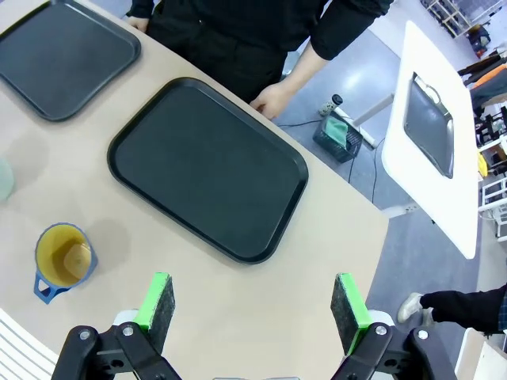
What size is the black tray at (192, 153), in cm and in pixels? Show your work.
True span ≈ 34.7 cm
Edges: (136, 114), (288, 222)
Apparent span = √((288 - 136)² + (222 - 114)²) = 186 px
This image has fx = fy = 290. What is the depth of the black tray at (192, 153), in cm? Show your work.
Distance from the camera = focal length · true span / apparent span = 290 · 34.7 / 186 = 54.1 cm
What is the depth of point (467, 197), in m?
0.923
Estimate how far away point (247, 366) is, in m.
0.442
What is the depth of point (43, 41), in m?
0.430
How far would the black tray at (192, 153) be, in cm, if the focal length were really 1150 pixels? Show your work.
Distance from the camera = focal length · true span / apparent span = 1150 · 34.7 / 186 = 214.5 cm
